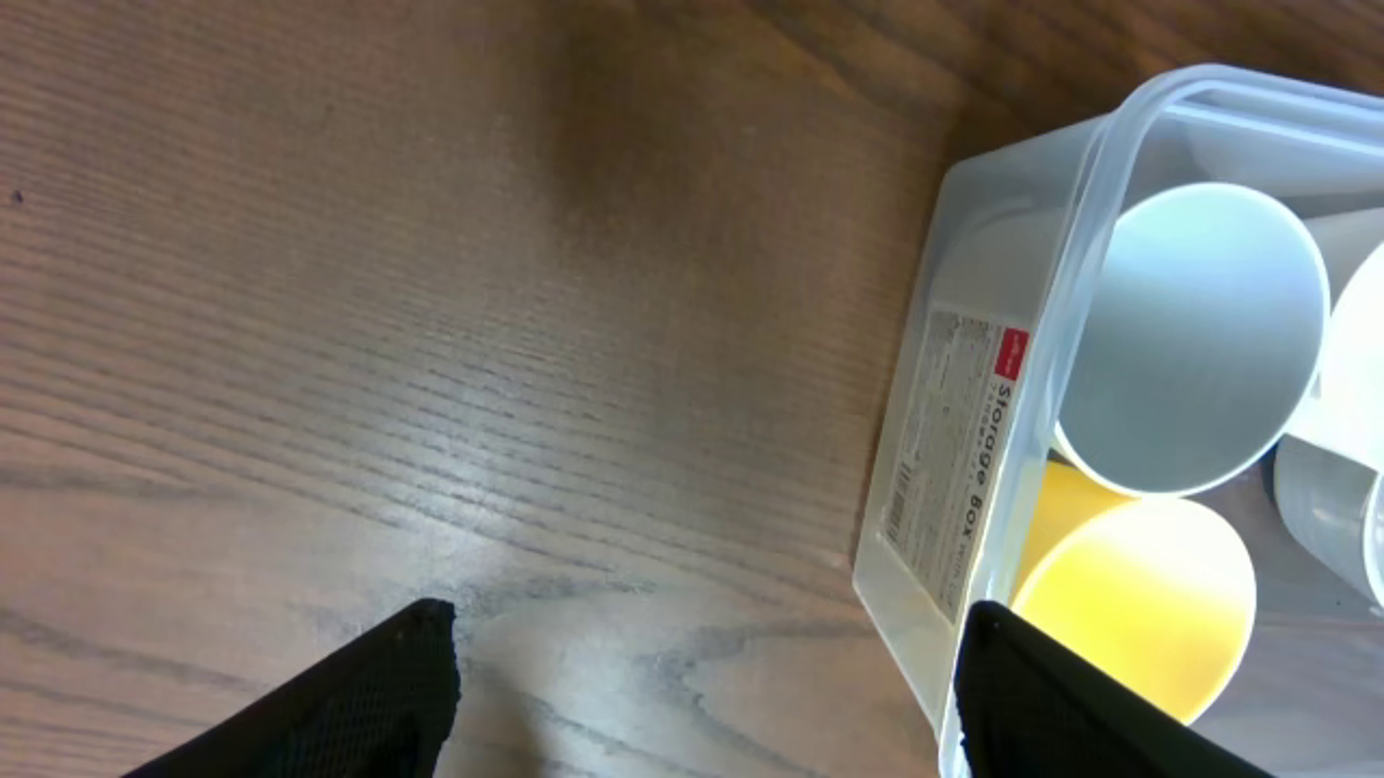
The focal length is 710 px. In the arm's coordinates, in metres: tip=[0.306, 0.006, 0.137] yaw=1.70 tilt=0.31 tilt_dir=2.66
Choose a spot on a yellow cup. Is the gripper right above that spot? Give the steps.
Yellow cup: at (1136, 571)
Where the gripper would land: (617, 399)
Error right in the image ≈ 0.143 m
Error up in the image ≈ -0.040 m
Image right, in the arm's axes = (cos(yaw), sin(yaw)) = (cos(1.70), sin(1.70)) = (-0.129, 0.992)
Image up, in the arm's axes = (-sin(yaw), cos(yaw)) = (-0.992, -0.129)
Move = error right × image right + error up × image up = 0.143 × (-0.129, 0.992) + (-0.040) × (-0.992, -0.129) = (0.021, 0.147) m
New position = tip + move = (0.306, 0.006) + (0.021, 0.147) = (0.327, 0.153) m
Length of the move = √(0.021² + 0.147²) = 0.148 m
Lined up (within 0.02 m)? 0.148 ≥ 0.02, so no
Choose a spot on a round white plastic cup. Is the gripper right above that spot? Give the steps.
Round white plastic cup: at (1199, 353)
Where the gripper would land: (617, 399)
Error right in the image ≈ 0.162 m
Error up in the image ≈ 0.022 m
Image right, in the arm's axes = (cos(yaw), sin(yaw)) = (cos(1.70), sin(1.70)) = (-0.129, 0.992)
Image up, in the arm's axes = (-sin(yaw), cos(yaw)) = (-0.992, -0.129)
Move = error right × image right + error up × image up = 0.162 × (-0.129, 0.992) + 0.022 × (-0.992, -0.129) = (-0.043, 0.158) m
New position = tip + move = (0.306, 0.006) + (-0.043, 0.158) = (0.263, 0.164) m
Length of the move = √((-0.043)² + 0.158²) = 0.164 m
Lined up (within 0.02 m)? 0.164 ≥ 0.02, so no
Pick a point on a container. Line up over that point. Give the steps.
Container: at (1281, 137)
Where the gripper would land: (617, 399)
Error right in the image ≈ 0.145 m
Error up in the image ≈ 0.077 m
Image right, in the arm's axes = (cos(yaw), sin(yaw)) = (cos(1.70), sin(1.70)) = (-0.129, 0.992)
Image up, in the arm's axes = (-sin(yaw), cos(yaw)) = (-0.992, -0.129)
Move = error right × image right + error up × image up = 0.145 × (-0.129, 0.992) + 0.077 × (-0.992, -0.129) = (-0.095, 0.134) m
New position = tip + move = (0.306, 0.006) + (-0.095, 0.134) = (0.211, 0.140) m
Length of the move = √((-0.095)² + 0.134²) = 0.164 m
Lined up already (within 0.02 m)? 0.164 ≥ 0.02, so no
